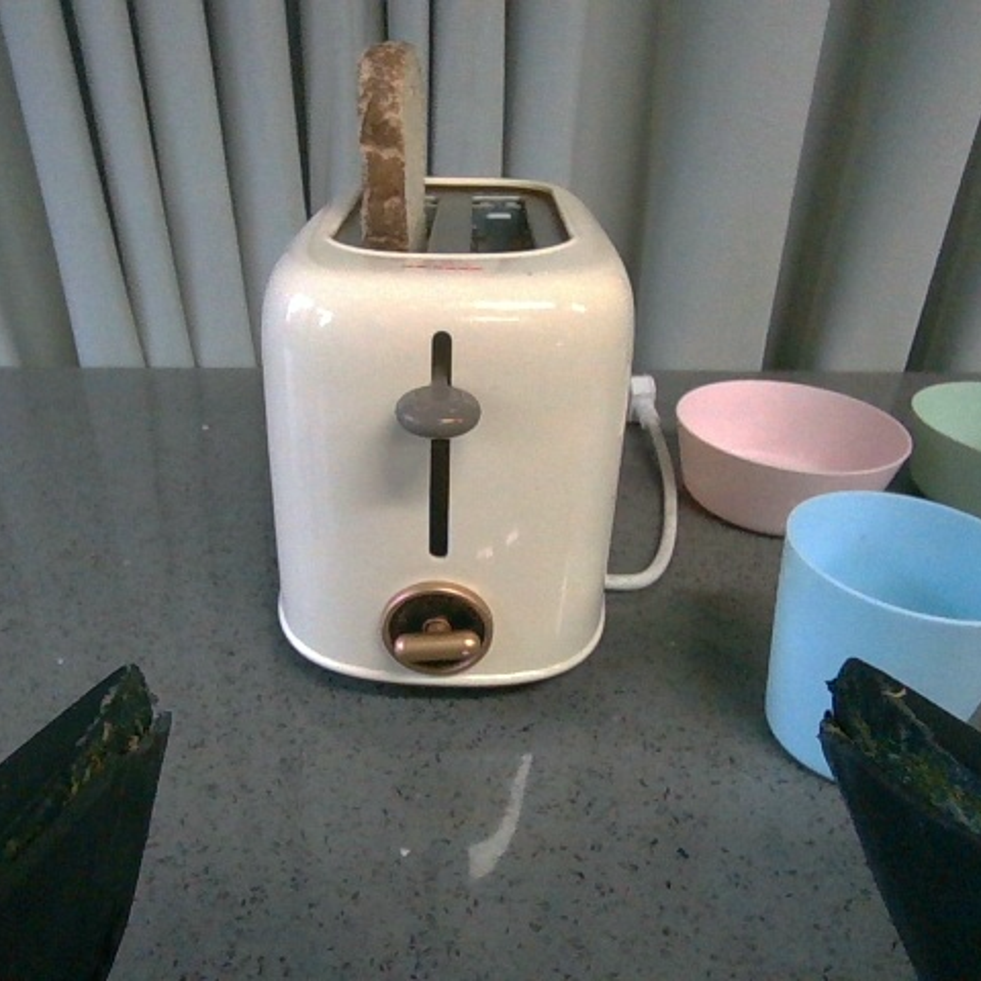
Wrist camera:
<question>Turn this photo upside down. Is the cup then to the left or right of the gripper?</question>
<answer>Left</answer>
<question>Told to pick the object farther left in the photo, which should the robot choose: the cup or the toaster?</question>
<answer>The toaster</answer>
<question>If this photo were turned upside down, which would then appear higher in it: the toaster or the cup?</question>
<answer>The cup</answer>
